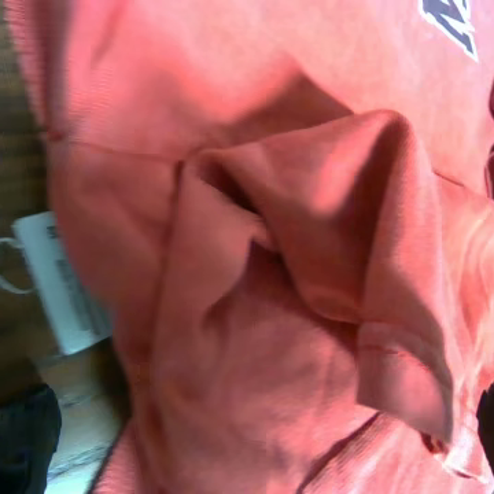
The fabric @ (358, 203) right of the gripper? Yep
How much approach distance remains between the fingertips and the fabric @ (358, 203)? About 3.7 cm
